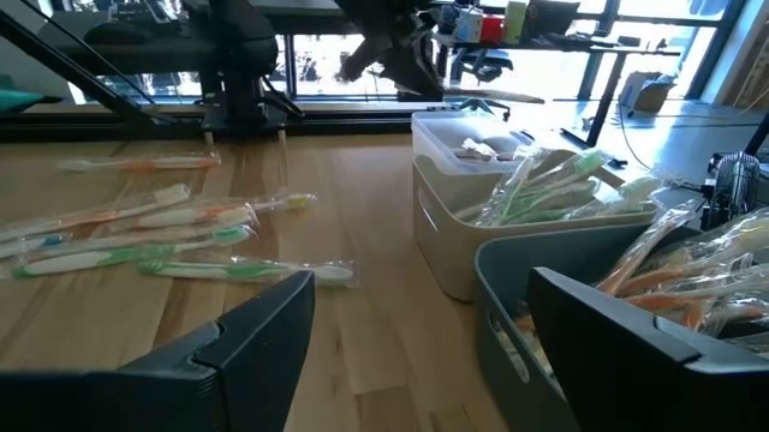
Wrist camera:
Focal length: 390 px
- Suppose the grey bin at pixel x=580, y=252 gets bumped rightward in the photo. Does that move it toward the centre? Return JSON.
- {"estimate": "no"}
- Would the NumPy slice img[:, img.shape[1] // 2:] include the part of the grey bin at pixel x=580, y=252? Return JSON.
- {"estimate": "yes"}
